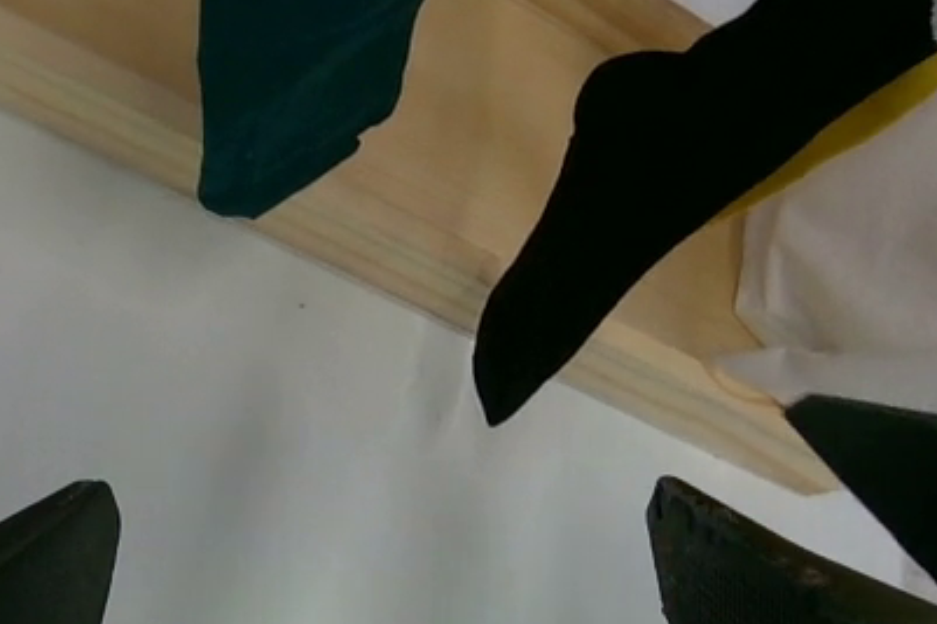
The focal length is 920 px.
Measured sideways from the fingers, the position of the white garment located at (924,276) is 11.0 inches to the right.
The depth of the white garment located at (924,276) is 18.0 inches.
